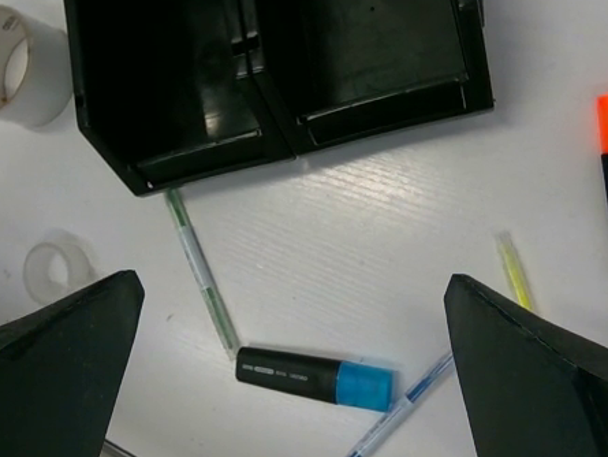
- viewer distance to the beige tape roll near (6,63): 456 millimeters
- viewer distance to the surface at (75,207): 428 millimeters
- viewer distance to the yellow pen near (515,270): 309 millimeters
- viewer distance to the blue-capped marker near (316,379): 339 millimeters
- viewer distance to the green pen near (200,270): 383 millimeters
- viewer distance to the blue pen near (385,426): 333 millimeters
